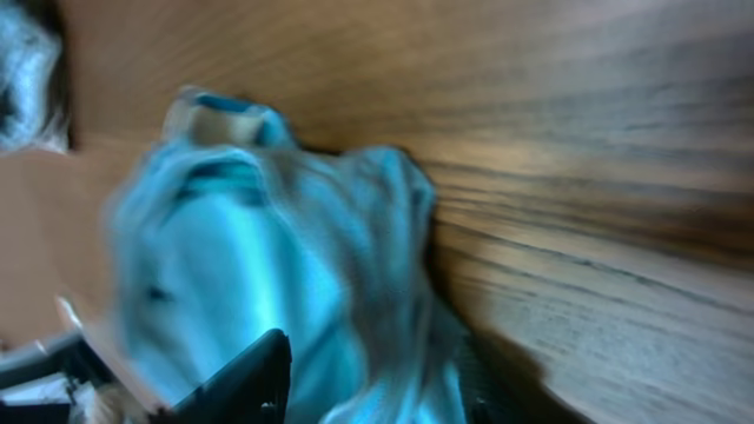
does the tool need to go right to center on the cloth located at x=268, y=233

no

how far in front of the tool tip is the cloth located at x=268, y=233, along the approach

It's 0.027 metres.

